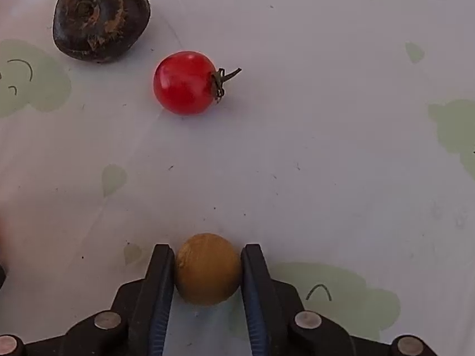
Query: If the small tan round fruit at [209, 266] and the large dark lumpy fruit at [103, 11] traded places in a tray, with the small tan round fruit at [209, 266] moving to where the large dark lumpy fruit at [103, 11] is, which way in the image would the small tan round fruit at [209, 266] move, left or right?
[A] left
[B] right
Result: [A] left
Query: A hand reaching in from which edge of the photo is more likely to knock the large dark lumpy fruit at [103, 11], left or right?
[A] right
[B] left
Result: [B] left
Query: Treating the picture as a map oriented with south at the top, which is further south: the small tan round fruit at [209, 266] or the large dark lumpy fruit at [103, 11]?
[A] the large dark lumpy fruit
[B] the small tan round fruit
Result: [A] the large dark lumpy fruit
